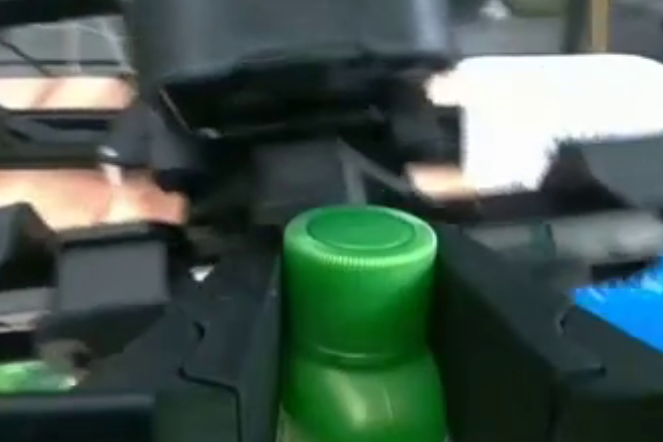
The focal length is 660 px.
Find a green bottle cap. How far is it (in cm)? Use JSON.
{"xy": [358, 247], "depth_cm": 9.0}
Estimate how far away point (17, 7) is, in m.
0.81
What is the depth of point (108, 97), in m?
0.66
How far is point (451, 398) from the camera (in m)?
0.09
